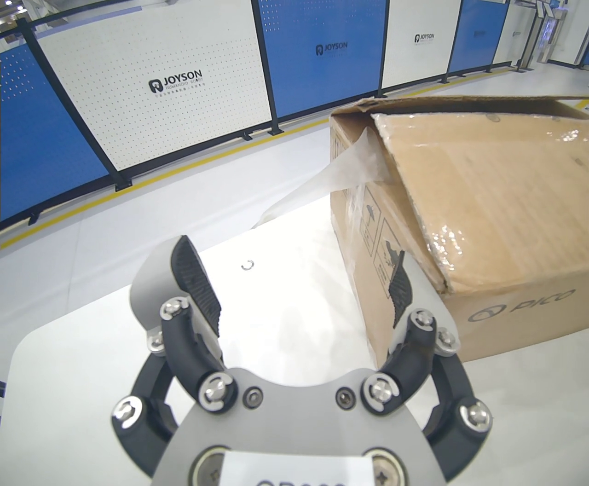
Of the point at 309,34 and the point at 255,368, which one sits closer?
the point at 255,368

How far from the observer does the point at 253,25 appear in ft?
5.370

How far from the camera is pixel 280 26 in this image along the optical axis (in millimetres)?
1736

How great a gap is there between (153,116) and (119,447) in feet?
7.026

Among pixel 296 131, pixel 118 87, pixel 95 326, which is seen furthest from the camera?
pixel 296 131

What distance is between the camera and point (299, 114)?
2.304 m

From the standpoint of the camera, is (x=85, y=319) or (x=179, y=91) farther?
(x=179, y=91)

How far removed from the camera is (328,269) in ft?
0.996

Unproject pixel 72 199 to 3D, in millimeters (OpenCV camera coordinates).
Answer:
(-1922, -370, 1740)

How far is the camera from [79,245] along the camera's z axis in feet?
4.403

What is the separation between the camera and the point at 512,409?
0.577 ft

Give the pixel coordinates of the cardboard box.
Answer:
(483, 207)

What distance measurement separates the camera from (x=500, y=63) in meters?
3.476

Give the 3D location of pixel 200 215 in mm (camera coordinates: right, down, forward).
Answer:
(-649, -185, 1427)

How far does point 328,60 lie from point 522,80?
357.8cm

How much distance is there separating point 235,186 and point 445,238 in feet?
5.501

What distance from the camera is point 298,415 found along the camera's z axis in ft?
0.174

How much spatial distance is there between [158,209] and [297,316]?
5.386 feet
